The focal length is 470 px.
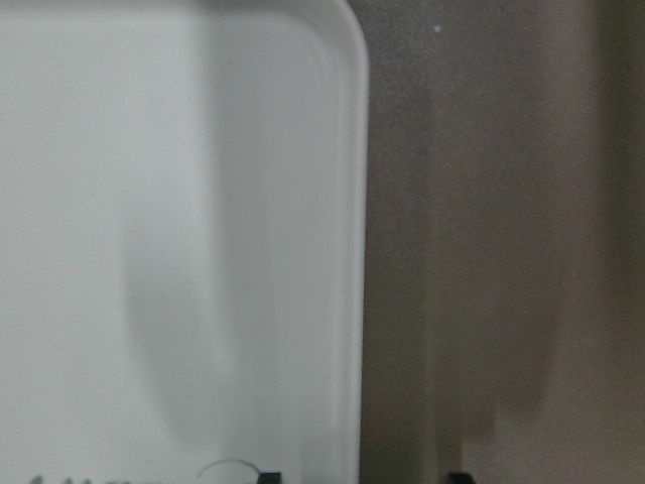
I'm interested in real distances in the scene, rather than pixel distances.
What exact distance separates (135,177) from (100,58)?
0.137ft

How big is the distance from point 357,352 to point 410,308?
0.023 metres

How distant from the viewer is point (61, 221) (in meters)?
0.158

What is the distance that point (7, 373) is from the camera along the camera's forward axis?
161 millimetres

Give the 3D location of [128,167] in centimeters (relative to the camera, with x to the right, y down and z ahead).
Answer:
(-6.5, -2.4, 15.6)

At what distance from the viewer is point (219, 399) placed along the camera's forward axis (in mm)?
156

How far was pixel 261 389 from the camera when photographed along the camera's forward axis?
15.5 centimetres

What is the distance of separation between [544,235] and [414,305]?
1.82 inches

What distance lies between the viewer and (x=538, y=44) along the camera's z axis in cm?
14.6

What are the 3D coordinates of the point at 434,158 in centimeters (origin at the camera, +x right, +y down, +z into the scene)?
(3.5, -2.6, 14.9)

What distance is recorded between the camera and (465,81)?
147 mm

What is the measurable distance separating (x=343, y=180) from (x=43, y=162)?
0.102 meters

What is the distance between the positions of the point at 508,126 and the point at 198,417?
139 mm

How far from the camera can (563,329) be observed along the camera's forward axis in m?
0.148

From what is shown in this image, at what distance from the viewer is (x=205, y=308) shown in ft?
0.509

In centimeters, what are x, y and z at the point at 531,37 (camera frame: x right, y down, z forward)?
(6.5, -6.3, 14.6)

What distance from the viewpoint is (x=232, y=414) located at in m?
0.155

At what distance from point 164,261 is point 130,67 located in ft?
0.216
